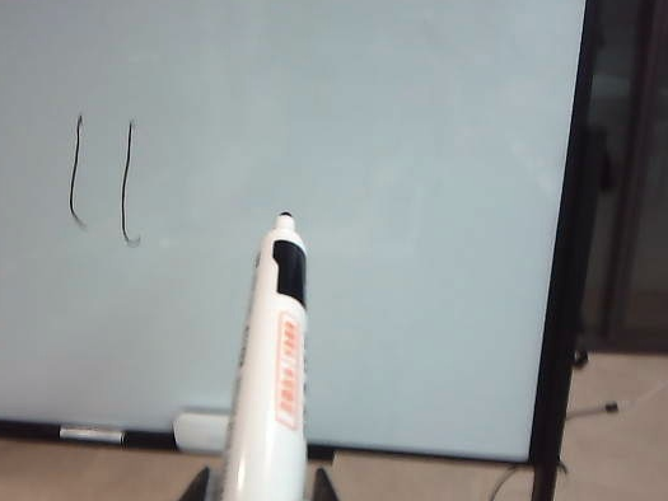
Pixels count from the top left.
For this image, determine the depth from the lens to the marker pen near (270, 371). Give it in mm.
117 mm.
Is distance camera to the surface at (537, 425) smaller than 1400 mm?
Yes.
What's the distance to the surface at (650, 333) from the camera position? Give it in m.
2.271 m.
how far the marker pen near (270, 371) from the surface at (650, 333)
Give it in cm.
250.0 cm.
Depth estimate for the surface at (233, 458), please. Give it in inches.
3.9 in.
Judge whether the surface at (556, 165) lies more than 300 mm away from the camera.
Yes.
